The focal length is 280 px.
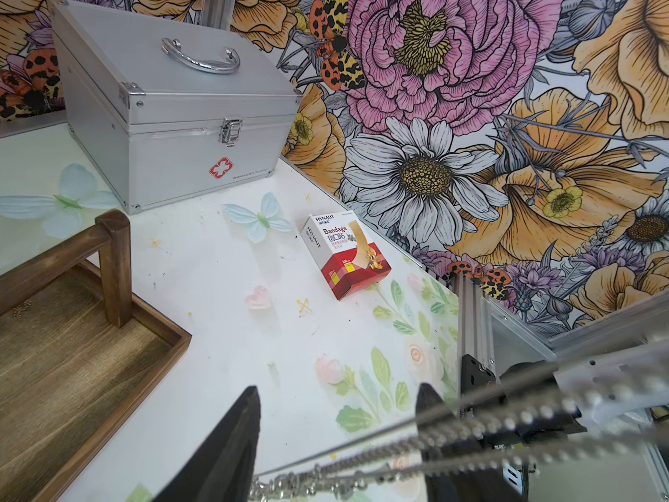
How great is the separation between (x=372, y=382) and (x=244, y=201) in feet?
1.11

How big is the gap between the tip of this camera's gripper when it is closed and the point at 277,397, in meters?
0.27

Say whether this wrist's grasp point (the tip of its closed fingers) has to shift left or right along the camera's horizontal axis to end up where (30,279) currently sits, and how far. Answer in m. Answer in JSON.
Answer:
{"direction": "left", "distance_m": 0.181}

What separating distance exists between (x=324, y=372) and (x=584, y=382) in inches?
12.03

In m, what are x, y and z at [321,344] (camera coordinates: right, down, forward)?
(-0.018, 0.122, 0.400)

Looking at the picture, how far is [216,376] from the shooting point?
0.32 metres

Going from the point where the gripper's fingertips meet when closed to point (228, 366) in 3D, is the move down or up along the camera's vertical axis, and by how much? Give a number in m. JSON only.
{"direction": "down", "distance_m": 0.076}

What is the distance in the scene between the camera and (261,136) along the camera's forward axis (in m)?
0.44

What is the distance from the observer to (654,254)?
510mm

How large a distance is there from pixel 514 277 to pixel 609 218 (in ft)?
0.65

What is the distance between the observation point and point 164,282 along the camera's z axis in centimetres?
35.1

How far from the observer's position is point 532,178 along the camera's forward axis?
20.33 inches

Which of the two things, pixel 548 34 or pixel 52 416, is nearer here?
pixel 52 416

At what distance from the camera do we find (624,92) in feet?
1.34

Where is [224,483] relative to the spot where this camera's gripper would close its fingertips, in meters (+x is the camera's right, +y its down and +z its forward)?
(-0.027, 0.001, -0.031)

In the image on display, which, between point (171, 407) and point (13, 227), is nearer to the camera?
point (171, 407)

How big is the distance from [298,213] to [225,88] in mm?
229

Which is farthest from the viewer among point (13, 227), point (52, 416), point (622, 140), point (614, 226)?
point (614, 226)

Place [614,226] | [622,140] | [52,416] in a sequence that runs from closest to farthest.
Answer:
[52,416], [622,140], [614,226]

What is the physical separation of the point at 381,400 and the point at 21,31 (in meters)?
0.63

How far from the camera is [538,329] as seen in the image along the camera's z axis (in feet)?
2.26

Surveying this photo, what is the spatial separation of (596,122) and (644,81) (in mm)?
66

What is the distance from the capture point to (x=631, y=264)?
53.4 centimetres

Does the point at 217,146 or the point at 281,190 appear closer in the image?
the point at 217,146

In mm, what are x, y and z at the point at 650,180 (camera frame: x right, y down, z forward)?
(528, -111, 454)

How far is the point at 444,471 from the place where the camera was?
83mm

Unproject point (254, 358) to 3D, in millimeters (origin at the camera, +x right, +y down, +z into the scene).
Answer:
(-98, 121, 348)
